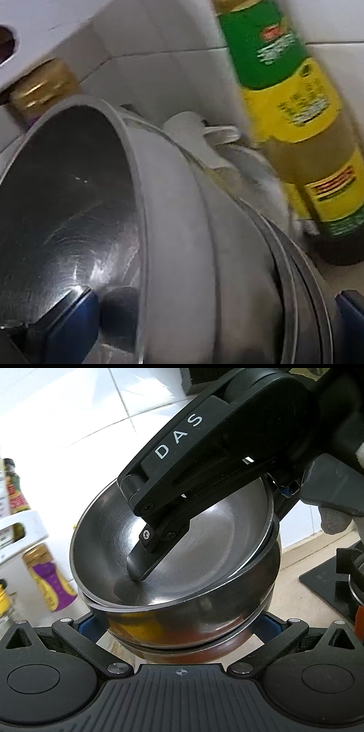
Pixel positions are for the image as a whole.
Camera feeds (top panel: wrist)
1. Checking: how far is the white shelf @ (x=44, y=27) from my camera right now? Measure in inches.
It's 10.1 in away.
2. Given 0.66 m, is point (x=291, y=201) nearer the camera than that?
Yep
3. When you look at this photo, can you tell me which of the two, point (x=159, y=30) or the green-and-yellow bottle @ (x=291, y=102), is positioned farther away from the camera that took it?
That would be point (x=159, y=30).
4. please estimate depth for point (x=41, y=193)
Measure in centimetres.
It's about 16.8 cm away.
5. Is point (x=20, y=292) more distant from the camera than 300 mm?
Nope
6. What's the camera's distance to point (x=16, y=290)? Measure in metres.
Point (x=16, y=290) sits about 0.169 m away.
